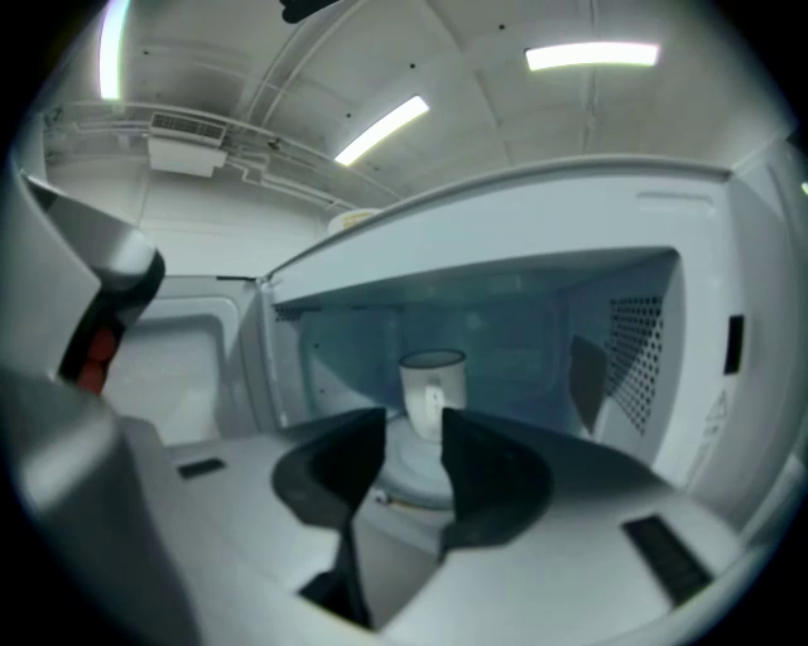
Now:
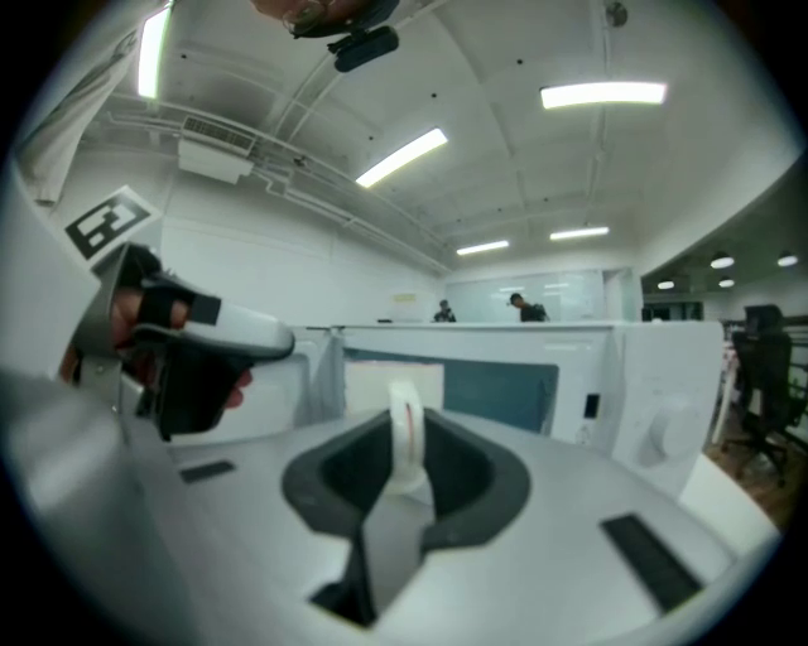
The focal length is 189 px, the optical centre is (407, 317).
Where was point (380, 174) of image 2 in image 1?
[360, 150]
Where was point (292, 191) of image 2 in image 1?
[269, 177]
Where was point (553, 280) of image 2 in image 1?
hidden
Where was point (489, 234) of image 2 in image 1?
hidden
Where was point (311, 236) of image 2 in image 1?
[293, 223]
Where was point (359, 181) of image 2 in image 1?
[338, 159]
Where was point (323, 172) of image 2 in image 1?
[301, 155]
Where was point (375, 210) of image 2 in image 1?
[359, 190]
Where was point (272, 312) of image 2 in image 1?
hidden
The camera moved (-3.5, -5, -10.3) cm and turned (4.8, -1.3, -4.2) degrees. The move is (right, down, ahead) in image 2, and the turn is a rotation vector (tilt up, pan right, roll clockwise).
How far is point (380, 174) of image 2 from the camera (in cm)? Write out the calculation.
Same point in image 1: (360, 150)
Lens distortion: too large to triangulate
Depth by eye ≈ 197.3 cm
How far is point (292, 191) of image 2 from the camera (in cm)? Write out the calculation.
Same point in image 1: (269, 177)
Lens distortion: too large to triangulate
Depth by eye ≈ 211.4 cm
